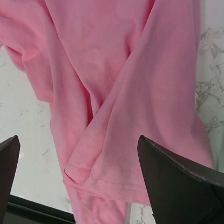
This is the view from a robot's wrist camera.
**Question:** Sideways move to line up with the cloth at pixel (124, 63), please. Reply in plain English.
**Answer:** The off-center distance of the cloth at pixel (124, 63) from the gripper centerline is 2.0 inches right.

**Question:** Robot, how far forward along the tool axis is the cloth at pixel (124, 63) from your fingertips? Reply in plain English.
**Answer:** The gripper's remaining advance to be level with the cloth at pixel (124, 63) is 4.2 inches.

